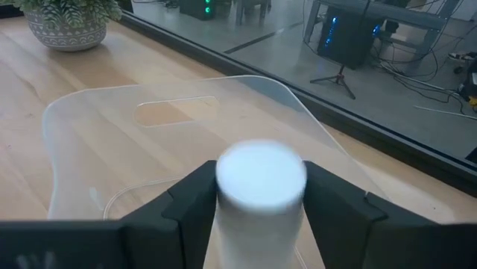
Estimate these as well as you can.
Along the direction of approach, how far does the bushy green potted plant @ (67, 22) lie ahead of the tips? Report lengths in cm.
23.0 centimeters
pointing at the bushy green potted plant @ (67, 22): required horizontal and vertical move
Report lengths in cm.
Left 22.1 centimeters, up 8.2 centimeters
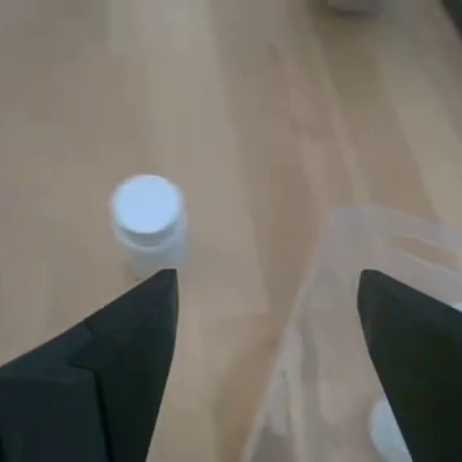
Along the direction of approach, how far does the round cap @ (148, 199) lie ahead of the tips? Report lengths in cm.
11.6 centimeters
